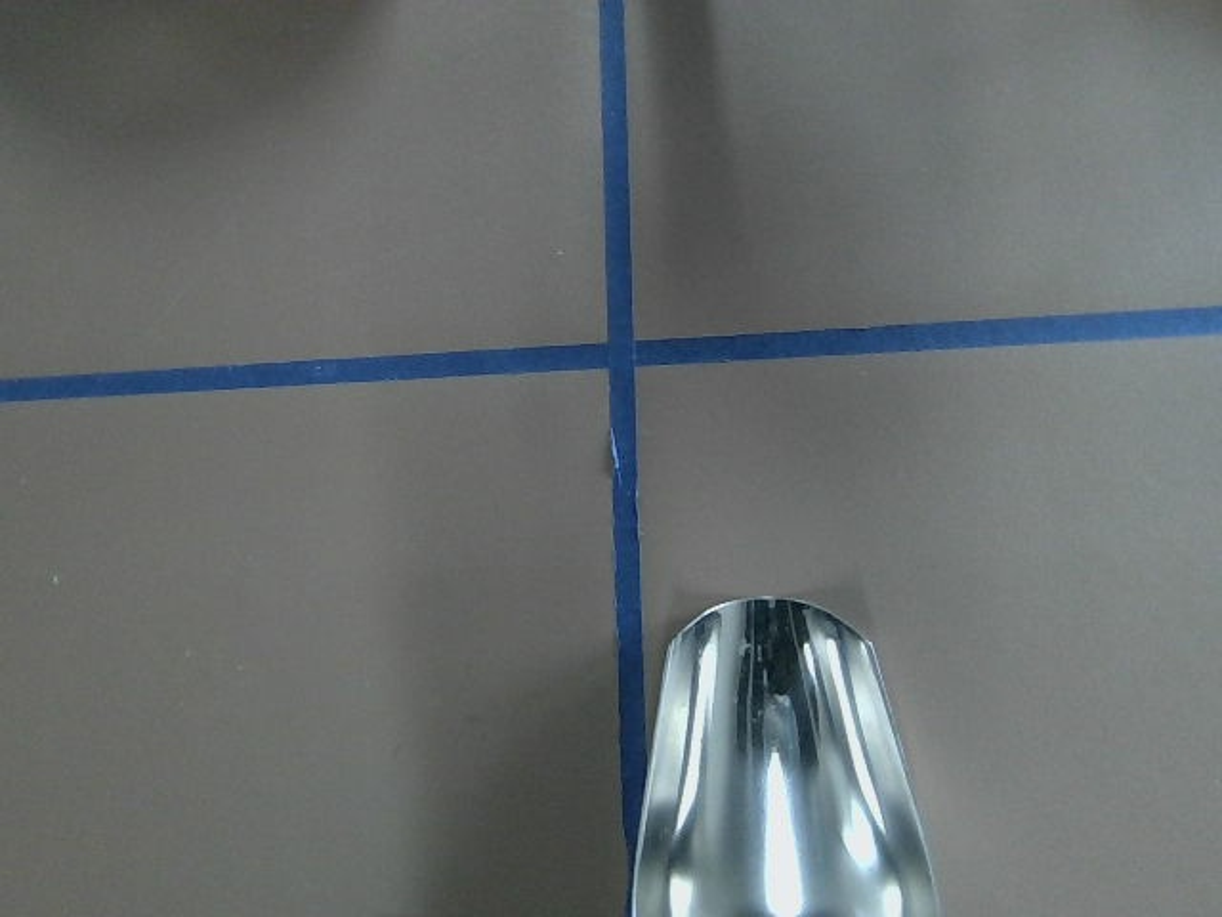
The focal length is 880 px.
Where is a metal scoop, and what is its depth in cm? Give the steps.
Location: (778, 797)
Endpoints: (652, 757), (902, 757)
Size in the image = 902 − 652 = 250 px
Actual size ≈ 8.7 cm
Distance = focal length × actual size ÷ size in the image = 880 × 8.7 ÷ 250 = 30.6 cm
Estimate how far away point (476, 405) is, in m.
0.35
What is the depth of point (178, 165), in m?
0.37
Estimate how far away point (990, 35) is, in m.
0.33
